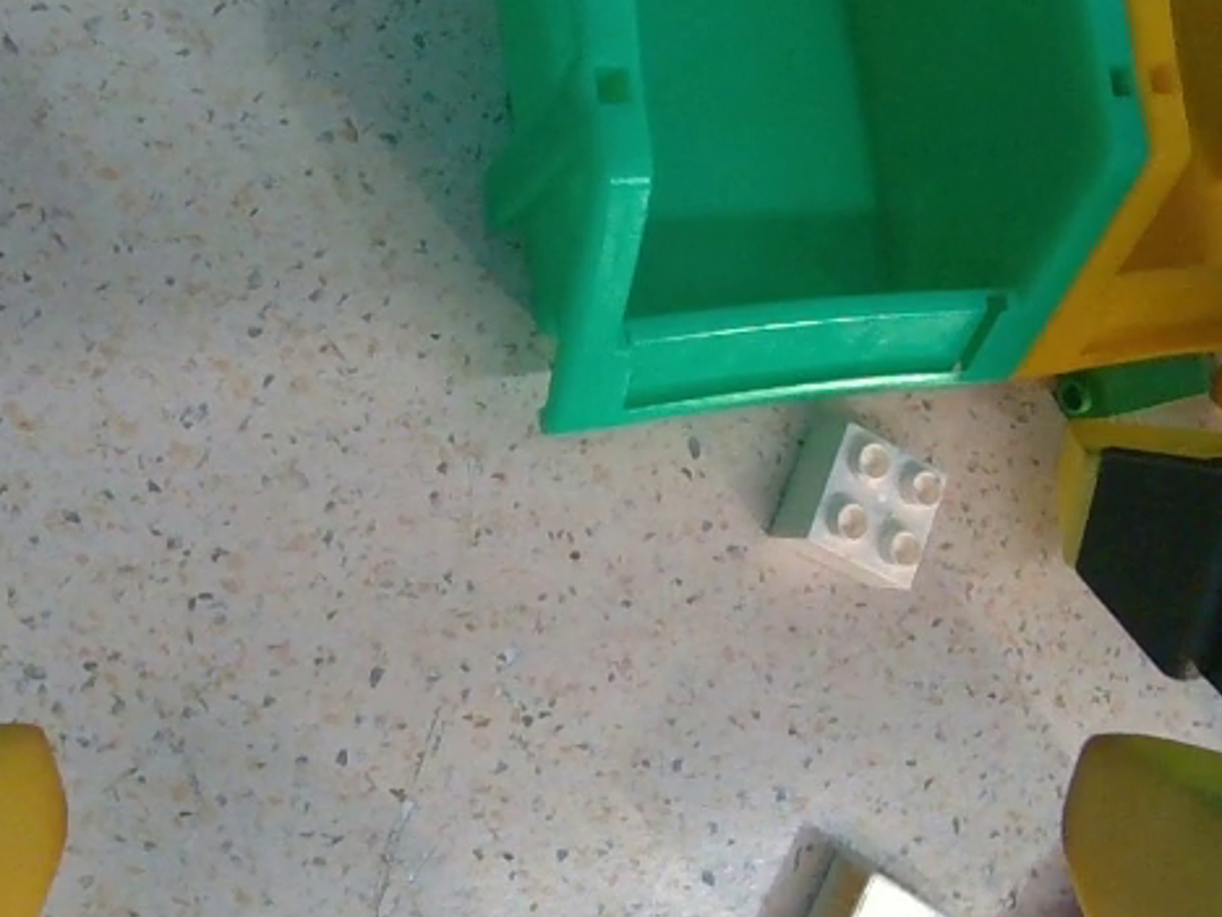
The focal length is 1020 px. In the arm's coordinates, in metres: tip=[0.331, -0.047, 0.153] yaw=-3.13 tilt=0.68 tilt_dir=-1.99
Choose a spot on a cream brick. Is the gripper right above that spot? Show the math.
Cream brick: pixel (860, 502)
Spot straight below the gripper: (357, 646)
Error right in the picture: about 0.118 m
Error up in the picture: about 0.034 m
Picture right, in the arm's axes = (cos(yaw), sin(yaw)) = (cos(-3.13), sin(-3.13)) = (-1.000, -0.012)
Picture up, in the arm's axes = (-sin(yaw), cos(yaw)) = (0.012, -1.000)
Move = error right * picture right + error up * picture up = 0.118 * (-1.000, -0.012) + 0.034 * (0.012, -1.000) = (-0.118, -0.035) m
Goal = tip + move = (0.331, -0.047) + (-0.118, -0.035) = (0.213, -0.082) m
Length of the move = sqrt((-0.118)^2 + (-0.035)^2) = 0.123 m
Lined up (within 0.02 m)? 0.123 >= 0.02, so no
